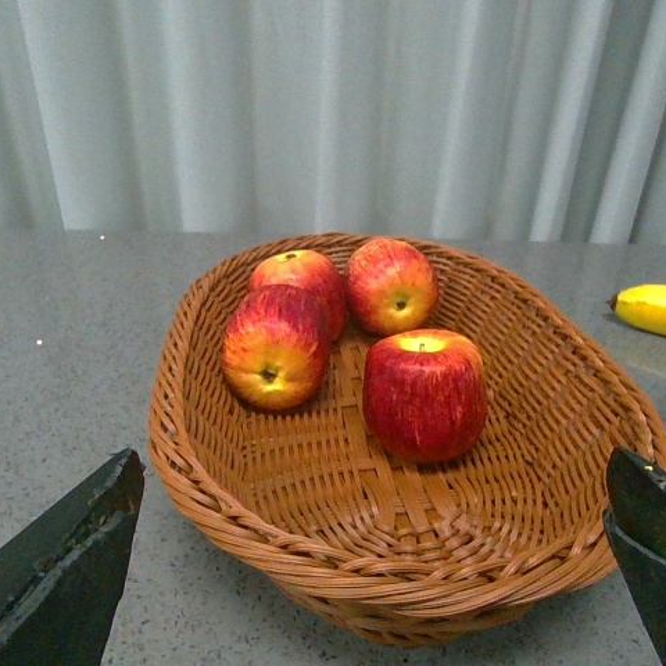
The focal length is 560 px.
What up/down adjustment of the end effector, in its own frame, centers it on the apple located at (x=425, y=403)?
3.6 inches down
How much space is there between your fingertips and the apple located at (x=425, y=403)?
6.8 inches
